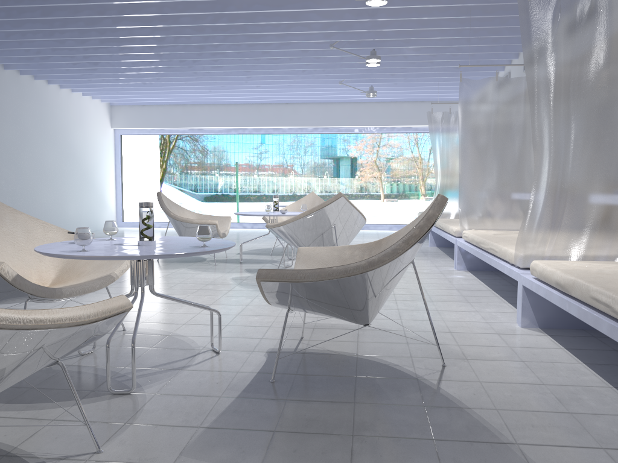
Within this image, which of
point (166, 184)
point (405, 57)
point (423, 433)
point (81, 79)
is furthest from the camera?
point (166, 184)

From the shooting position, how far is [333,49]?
264 inches

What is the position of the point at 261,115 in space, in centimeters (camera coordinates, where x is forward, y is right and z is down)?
(1039, -92, -226)

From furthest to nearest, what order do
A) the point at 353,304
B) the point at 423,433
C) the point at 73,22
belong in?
the point at 73,22
the point at 353,304
the point at 423,433

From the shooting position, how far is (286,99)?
993cm

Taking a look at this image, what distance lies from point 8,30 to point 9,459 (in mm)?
5518

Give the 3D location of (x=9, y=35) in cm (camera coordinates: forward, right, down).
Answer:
(603, -337, -221)

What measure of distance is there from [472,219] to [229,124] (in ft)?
21.1

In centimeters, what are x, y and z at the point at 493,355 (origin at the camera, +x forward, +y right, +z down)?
(252, 87, 58)

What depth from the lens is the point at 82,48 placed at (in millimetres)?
6677

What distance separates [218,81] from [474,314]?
6207 mm

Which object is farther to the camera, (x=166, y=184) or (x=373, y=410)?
(x=166, y=184)

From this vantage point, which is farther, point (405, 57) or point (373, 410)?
point (405, 57)

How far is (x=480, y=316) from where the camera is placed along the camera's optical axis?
329 cm

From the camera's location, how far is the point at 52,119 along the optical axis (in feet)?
28.6

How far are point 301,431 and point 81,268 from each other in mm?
1796

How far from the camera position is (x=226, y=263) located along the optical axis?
567 centimetres

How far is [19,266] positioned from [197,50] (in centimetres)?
441

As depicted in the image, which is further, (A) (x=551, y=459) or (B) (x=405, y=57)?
(B) (x=405, y=57)

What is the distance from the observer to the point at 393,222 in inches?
474

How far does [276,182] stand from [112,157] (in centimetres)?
356

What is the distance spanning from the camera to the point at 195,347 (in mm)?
2626

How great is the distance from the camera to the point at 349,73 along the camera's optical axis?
25.4 feet
